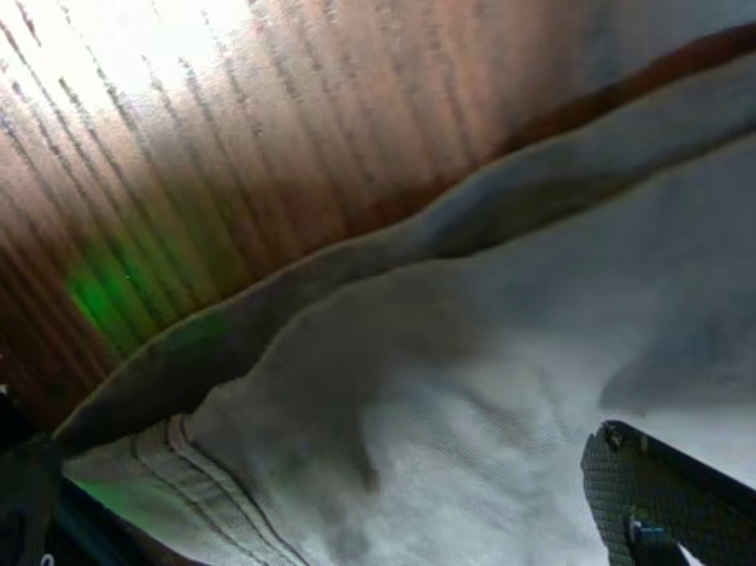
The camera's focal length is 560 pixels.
1. If the hand keeps moving straight where it points, how far until the fingertips are level with the cloth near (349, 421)? Give it in cm.
1.2 centimetres
2. Where does the cloth sit laterally compared with the fingertips? Give it in cm.
right by 0.6 centimetres
